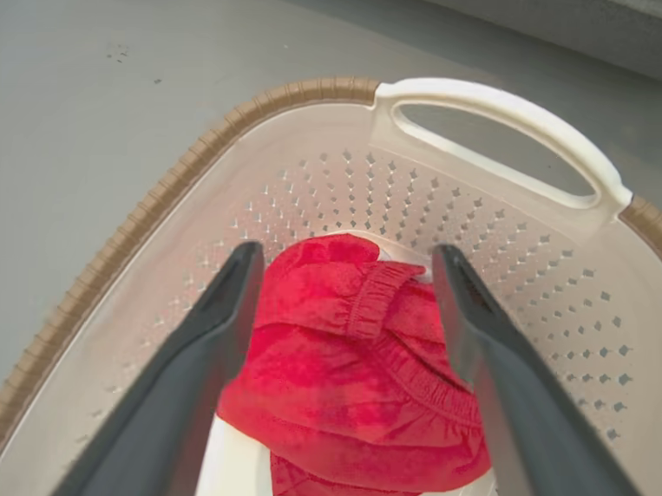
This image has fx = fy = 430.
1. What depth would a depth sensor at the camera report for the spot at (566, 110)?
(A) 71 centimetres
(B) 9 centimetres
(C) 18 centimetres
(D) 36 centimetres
(D) 36 centimetres
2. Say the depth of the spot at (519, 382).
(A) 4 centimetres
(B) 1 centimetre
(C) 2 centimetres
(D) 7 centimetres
(D) 7 centimetres
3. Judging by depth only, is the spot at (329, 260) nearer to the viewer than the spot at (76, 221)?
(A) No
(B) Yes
(B) Yes
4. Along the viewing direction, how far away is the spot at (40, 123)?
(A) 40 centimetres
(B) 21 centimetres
(A) 40 centimetres
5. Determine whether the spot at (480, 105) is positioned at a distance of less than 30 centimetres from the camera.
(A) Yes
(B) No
(A) Yes
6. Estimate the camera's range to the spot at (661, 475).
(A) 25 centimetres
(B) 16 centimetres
(B) 16 centimetres
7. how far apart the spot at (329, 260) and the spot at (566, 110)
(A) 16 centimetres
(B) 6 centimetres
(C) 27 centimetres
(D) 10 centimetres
(C) 27 centimetres
